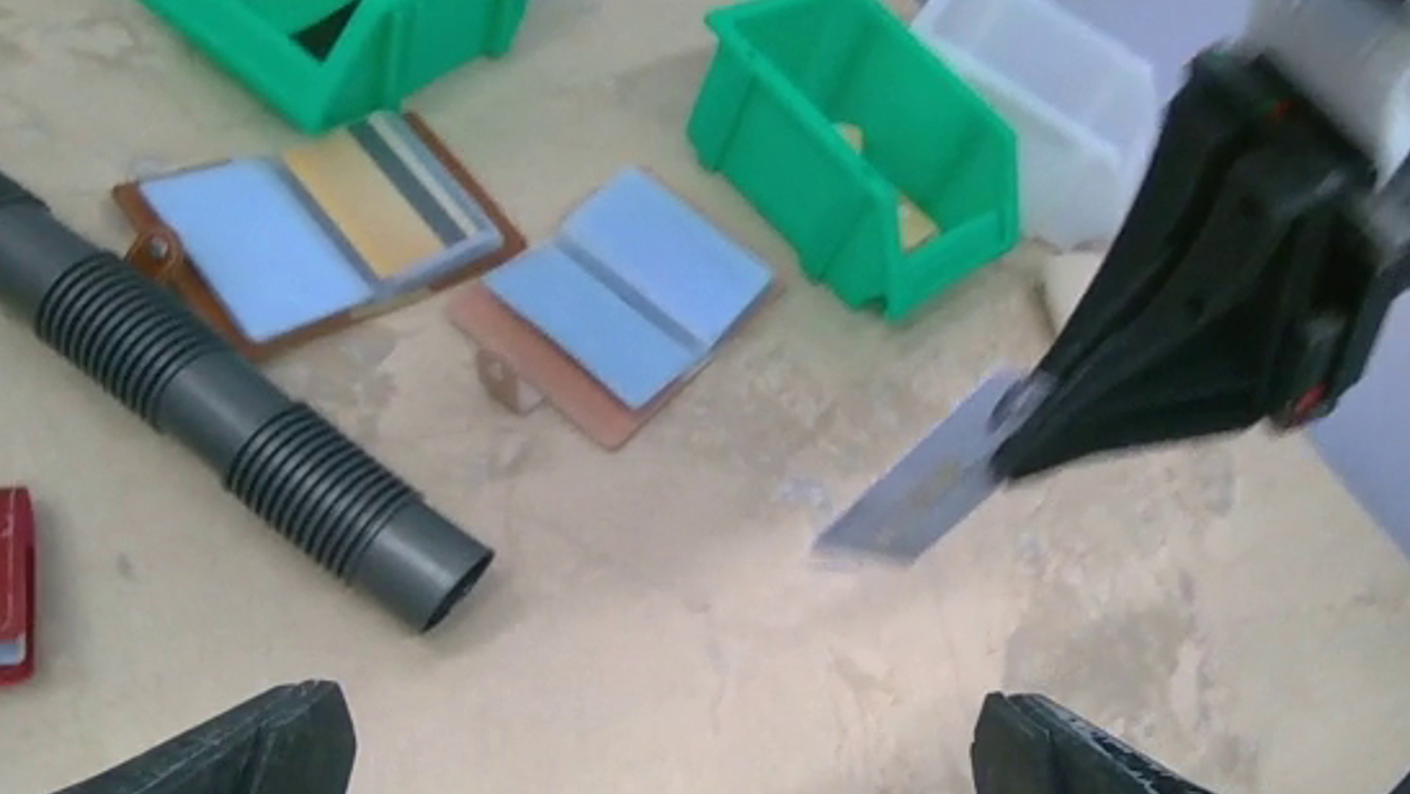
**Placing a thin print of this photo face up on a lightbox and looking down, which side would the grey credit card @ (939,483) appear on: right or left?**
right

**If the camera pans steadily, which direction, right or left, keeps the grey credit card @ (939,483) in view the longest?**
right

